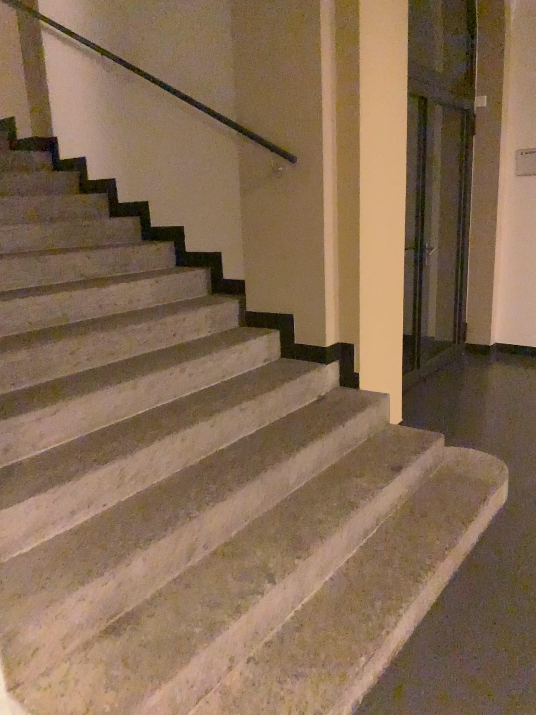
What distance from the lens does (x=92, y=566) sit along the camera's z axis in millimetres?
1712

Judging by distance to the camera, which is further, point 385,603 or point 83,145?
point 83,145

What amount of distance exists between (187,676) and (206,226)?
8.62 feet

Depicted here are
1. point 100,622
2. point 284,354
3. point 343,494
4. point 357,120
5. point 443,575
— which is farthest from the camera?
point 284,354

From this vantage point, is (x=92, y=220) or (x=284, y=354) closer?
(x=284, y=354)

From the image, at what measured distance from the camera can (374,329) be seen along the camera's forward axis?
3307 millimetres

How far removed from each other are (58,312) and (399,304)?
1.96 metres

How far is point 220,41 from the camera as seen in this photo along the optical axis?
3.30m

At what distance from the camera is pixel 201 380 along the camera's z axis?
2.81 m

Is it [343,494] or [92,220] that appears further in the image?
[92,220]

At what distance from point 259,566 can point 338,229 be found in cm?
178

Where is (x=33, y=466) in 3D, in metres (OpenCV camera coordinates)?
(-0.80, 0.40, 2.03)

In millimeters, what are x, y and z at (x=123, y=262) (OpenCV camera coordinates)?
(-832, -503, 3432)

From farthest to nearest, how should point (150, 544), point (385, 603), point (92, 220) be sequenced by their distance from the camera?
1. point (92, 220)
2. point (385, 603)
3. point (150, 544)

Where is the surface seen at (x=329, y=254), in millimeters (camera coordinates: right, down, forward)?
(317, -484, 3012)

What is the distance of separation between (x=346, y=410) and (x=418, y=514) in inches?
24.6

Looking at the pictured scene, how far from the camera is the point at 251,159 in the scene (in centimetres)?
328

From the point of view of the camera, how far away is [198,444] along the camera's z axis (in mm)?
2393

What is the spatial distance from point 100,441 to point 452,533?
142 cm

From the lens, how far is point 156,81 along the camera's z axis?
3.60m

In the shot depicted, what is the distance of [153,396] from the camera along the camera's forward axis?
8.41 ft

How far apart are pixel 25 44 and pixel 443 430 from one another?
3918 mm

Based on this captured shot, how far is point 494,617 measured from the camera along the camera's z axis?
209cm
